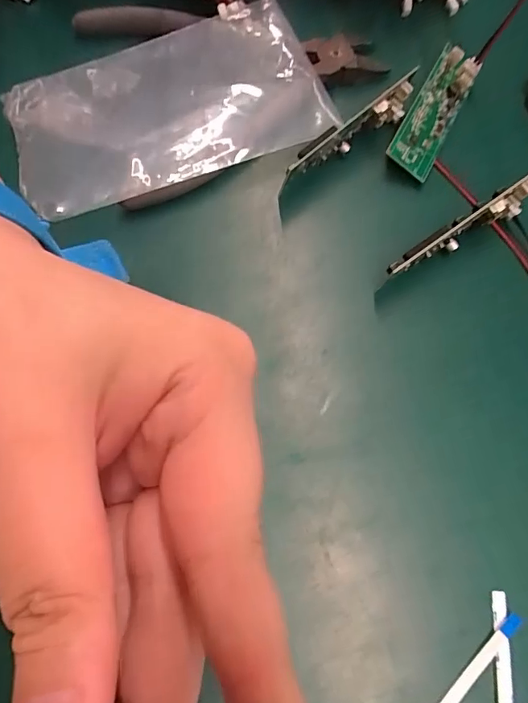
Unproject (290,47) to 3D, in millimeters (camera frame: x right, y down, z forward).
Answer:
(12, -140, 217)

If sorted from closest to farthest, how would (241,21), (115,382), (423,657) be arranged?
1. (115,382)
2. (423,657)
3. (241,21)

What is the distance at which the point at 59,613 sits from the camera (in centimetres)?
7.4

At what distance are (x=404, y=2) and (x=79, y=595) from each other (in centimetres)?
29.3

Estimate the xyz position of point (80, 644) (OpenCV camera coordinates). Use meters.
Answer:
(-0.028, 0.045, 0.072)

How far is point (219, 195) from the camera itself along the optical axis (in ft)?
0.691

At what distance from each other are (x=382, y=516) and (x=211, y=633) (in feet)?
0.350

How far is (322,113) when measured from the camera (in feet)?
0.704

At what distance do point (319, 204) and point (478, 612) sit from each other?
0.171 metres

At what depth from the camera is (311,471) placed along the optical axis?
0.575ft

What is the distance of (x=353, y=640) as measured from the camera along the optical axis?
0.513 feet

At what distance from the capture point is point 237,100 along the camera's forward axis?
0.681 ft

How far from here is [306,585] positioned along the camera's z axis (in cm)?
16.1

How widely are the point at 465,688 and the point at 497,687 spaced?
10mm

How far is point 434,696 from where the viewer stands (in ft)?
0.501

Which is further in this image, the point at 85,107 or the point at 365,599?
the point at 85,107

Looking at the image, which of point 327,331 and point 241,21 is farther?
point 241,21

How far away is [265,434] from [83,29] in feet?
0.706

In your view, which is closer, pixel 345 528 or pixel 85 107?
pixel 345 528

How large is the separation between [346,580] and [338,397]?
65 mm

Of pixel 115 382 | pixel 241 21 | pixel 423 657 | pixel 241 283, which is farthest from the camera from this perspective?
pixel 241 21

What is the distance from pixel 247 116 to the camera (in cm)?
20.8

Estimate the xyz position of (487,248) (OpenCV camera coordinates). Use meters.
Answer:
(0.100, -0.046, 0.210)
